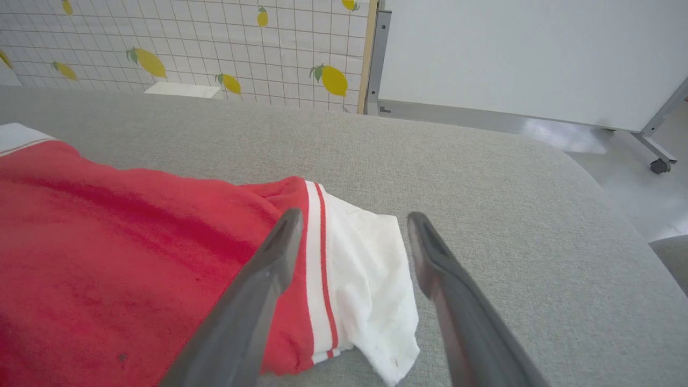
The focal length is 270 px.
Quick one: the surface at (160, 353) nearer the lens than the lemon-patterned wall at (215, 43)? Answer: yes
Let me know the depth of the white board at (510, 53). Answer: 914mm
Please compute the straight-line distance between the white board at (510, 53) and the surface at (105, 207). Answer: 1166mm
